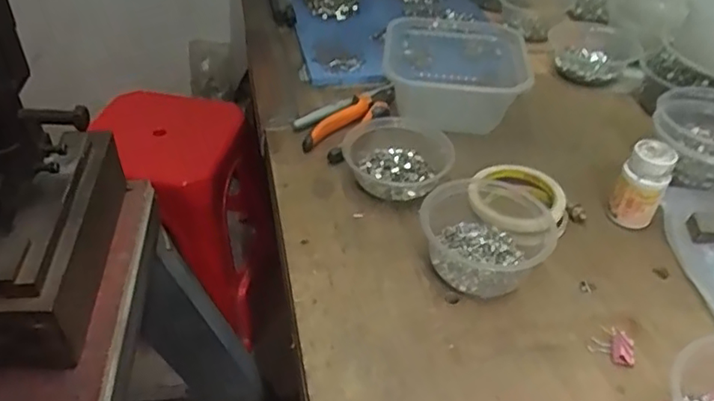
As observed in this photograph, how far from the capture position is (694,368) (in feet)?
1.510

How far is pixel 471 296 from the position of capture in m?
0.523

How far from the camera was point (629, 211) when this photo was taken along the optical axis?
593mm

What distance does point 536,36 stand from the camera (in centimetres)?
93.8

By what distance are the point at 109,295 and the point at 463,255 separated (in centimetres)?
33.0

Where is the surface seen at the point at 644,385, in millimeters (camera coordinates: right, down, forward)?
(225, 145, 469)

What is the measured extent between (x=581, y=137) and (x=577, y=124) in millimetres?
25

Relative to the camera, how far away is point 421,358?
48.4 cm

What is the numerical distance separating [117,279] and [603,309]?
450 millimetres

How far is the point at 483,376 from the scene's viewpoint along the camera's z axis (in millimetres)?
475

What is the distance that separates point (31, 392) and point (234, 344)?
41.9 centimetres

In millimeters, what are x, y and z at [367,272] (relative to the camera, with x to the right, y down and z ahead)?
(9, 66, 549)

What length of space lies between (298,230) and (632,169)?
1.073ft

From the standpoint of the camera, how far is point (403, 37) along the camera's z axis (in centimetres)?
78.8

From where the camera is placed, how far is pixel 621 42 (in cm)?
82.3

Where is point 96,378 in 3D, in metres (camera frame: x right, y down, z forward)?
(-0.216, 0.147, 0.497)

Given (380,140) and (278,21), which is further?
(278,21)

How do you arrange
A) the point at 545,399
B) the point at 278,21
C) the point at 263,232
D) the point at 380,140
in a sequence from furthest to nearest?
the point at 263,232 → the point at 278,21 → the point at 380,140 → the point at 545,399

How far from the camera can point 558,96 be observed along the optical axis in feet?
2.554

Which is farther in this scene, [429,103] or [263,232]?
[263,232]

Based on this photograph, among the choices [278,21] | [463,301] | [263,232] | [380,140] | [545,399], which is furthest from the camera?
[263,232]

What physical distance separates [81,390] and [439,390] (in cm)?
28.6

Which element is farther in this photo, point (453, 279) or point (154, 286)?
point (154, 286)
